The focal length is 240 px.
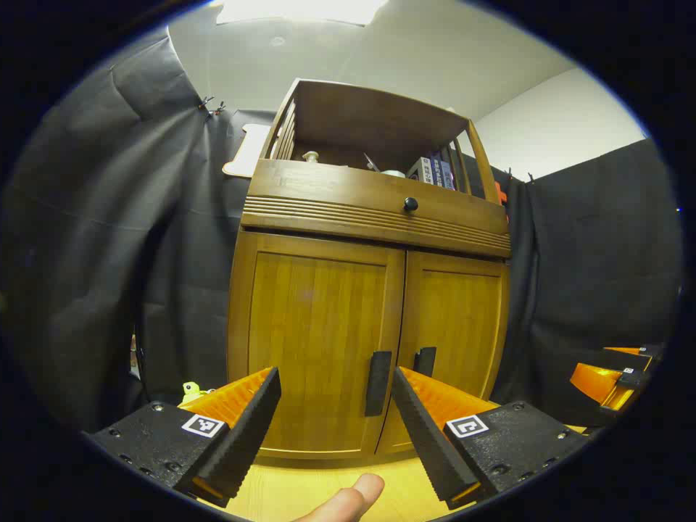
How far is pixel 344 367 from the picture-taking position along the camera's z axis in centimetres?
32.0

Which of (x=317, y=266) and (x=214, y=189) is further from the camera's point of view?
(x=214, y=189)

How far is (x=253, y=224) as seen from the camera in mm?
321

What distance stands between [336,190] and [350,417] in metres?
0.44

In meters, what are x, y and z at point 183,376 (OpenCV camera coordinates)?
(-0.548, 0.441, 0.536)

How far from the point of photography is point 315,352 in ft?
1.03

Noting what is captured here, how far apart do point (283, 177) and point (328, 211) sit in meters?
0.10

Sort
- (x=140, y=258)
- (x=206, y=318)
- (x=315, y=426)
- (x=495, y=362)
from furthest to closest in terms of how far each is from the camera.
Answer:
1. (x=206, y=318)
2. (x=140, y=258)
3. (x=495, y=362)
4. (x=315, y=426)

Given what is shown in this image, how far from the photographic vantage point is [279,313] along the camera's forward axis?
0.31m

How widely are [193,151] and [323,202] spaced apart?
0.69 metres

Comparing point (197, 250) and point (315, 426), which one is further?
point (197, 250)

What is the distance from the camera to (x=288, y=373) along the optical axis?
29.8 centimetres

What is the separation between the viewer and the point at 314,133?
709 millimetres

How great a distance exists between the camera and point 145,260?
18.31 inches

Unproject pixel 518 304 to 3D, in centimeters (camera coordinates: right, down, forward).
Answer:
(91.3, 25.9, 97.6)

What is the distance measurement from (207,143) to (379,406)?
1047mm

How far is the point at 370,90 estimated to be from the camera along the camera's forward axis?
493 millimetres

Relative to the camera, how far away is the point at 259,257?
1.040 ft

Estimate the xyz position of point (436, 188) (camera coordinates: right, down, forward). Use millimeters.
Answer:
(174, -161, 413)

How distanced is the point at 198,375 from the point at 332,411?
0.57m

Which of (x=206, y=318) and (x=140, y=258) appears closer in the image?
(x=140, y=258)

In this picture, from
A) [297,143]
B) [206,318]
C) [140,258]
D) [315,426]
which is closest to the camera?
[315,426]
